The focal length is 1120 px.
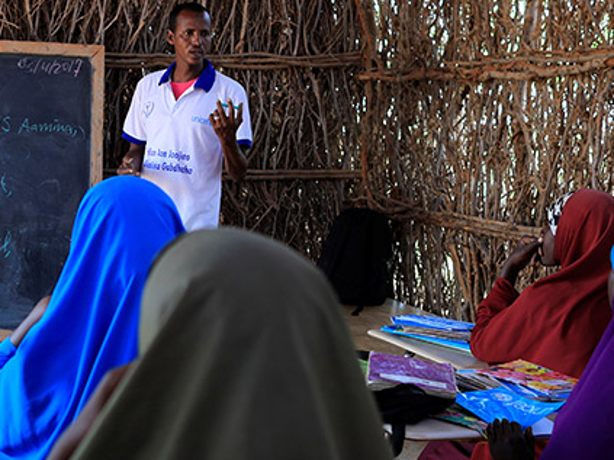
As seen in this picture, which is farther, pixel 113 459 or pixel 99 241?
pixel 99 241

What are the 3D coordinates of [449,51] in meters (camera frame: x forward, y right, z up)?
(5.58, 0.65, 0.84)

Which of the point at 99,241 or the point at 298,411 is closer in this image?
the point at 298,411

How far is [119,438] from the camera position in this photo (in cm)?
111

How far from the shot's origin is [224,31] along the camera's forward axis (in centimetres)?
575

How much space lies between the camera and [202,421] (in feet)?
3.59

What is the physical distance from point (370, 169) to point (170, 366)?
4.98 meters

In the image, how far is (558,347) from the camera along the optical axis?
11.3 ft

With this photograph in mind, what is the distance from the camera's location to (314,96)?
19.7 feet

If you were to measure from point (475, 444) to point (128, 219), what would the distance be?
113cm

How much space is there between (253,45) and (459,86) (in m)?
1.05

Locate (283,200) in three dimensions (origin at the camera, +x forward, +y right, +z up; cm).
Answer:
(598, -13, 15)

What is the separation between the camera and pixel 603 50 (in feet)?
15.0

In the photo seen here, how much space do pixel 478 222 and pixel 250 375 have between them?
168 inches

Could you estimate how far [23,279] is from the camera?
515cm

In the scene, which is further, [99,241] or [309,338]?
[99,241]

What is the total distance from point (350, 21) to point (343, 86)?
340 millimetres

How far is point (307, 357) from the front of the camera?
3.69ft

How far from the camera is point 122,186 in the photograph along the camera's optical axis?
255cm

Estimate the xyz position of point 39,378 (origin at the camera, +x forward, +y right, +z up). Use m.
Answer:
(2.45, -0.59, -0.33)

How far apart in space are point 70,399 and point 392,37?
3.91 m
